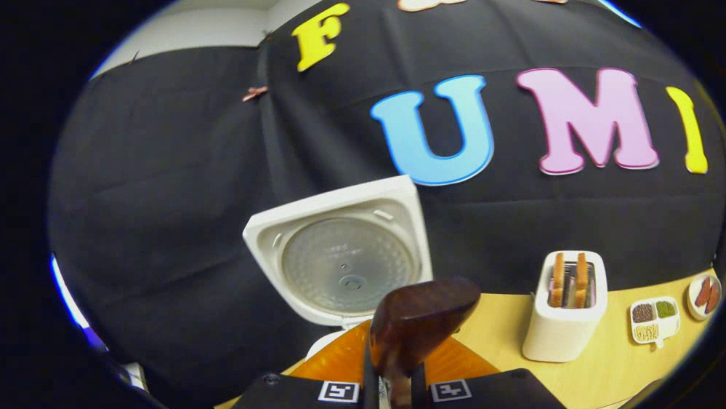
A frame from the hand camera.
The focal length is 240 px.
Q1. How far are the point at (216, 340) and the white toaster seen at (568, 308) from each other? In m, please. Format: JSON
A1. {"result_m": 1.216}

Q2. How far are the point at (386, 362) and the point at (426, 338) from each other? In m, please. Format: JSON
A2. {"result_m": 0.028}

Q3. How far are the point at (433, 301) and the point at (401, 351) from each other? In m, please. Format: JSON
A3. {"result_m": 0.026}

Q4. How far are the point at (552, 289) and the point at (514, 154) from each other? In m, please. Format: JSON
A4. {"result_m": 0.362}

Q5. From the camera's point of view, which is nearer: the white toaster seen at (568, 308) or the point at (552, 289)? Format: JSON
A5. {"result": "white toaster seen at (568, 308)"}

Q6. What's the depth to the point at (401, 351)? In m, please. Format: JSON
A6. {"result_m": 0.066}

